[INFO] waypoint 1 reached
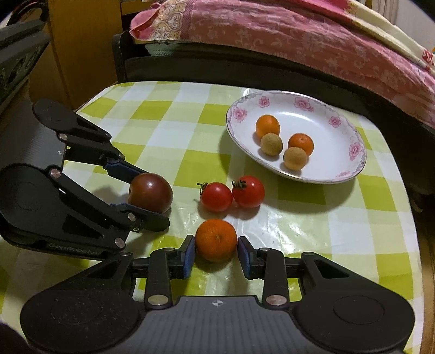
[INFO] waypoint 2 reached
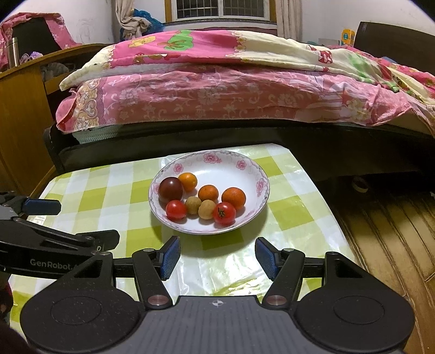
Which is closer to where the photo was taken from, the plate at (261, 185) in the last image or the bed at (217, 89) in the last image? The plate
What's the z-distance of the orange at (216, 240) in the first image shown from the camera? ~13.7 cm
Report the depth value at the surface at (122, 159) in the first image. ~16.6 cm
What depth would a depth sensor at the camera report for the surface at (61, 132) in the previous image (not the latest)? ~11.5 cm
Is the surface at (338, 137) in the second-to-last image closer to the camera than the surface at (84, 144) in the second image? Yes
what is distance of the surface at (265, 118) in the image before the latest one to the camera ~22.9 cm
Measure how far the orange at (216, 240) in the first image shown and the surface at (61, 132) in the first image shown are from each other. ~14.5 cm
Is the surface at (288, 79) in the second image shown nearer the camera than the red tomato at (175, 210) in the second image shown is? No
